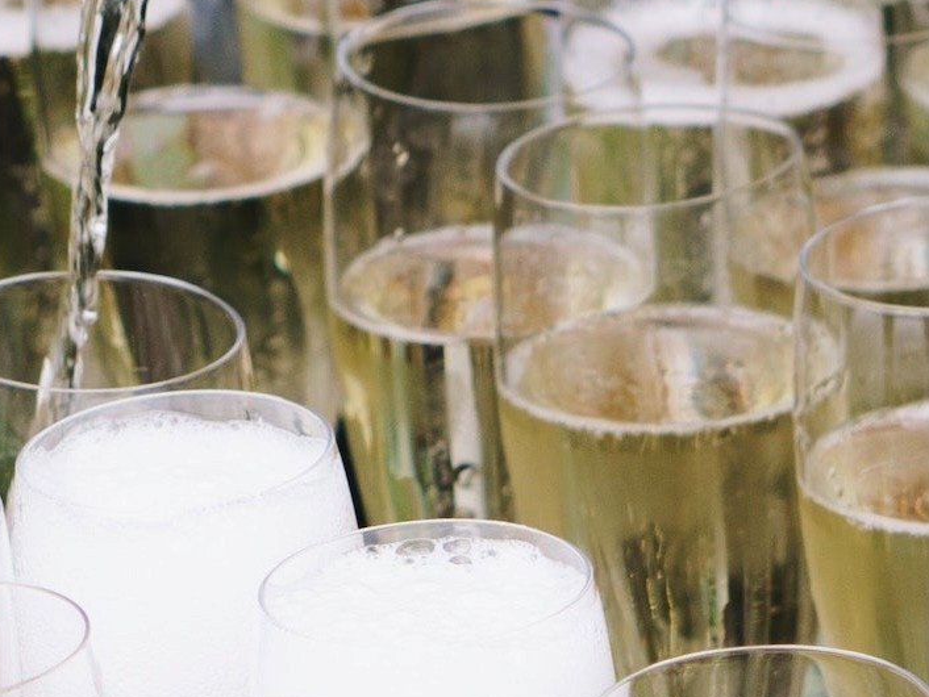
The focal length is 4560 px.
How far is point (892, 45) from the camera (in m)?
0.896
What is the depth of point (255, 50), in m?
0.928
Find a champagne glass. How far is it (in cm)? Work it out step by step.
Pixel: (658, 367)
Endpoints: (630, 119), (690, 647)
Span in the image = sqrt((690 - 630)^2 + (647 - 119)^2) = 531 px
Real span ≈ 9.5 cm
Distance from the camera = focal length * real span / span in the image = 4560 * 9.5 / 531 = 81.6 cm
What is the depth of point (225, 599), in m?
0.734
